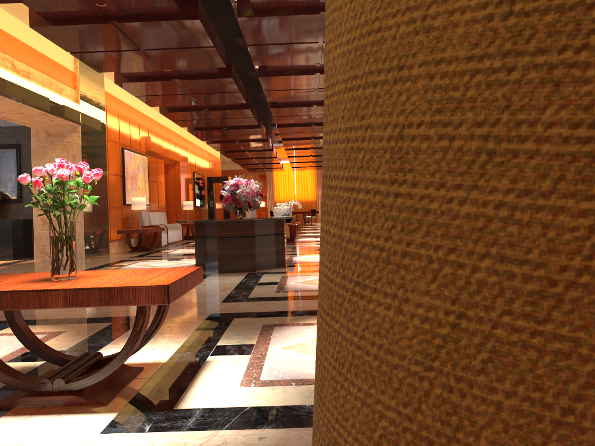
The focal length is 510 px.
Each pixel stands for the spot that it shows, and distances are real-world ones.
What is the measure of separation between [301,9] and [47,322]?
4597mm

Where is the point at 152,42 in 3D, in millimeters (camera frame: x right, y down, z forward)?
(-2044, -2262, 7261)

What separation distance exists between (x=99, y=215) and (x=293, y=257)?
4.89 metres

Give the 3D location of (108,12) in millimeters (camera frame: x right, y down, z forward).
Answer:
(-2349, -2361, 6396)

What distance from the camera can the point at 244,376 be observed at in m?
2.60

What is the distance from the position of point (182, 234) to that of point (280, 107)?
225 inches

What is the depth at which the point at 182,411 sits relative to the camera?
2.17 metres

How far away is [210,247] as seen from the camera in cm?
742

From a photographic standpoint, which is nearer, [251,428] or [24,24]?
[251,428]

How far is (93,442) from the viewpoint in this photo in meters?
1.90

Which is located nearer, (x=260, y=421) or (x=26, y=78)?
(x=260, y=421)

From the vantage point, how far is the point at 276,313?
4.16 meters

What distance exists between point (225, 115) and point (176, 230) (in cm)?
426

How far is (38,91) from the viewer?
8906 millimetres

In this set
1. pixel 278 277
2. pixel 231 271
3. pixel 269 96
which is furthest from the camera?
pixel 269 96

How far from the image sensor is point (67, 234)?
8.12ft

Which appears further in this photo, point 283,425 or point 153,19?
point 153,19

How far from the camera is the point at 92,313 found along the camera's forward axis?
4460mm

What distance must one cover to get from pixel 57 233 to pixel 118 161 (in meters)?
10.9

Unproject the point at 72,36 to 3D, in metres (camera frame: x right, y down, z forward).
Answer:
(-3.02, -2.23, 6.93)

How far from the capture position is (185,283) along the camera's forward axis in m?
2.47

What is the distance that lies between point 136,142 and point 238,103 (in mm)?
4150

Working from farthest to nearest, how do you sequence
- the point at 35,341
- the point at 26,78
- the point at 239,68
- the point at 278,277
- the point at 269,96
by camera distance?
the point at 239,68
the point at 269,96
the point at 26,78
the point at 278,277
the point at 35,341
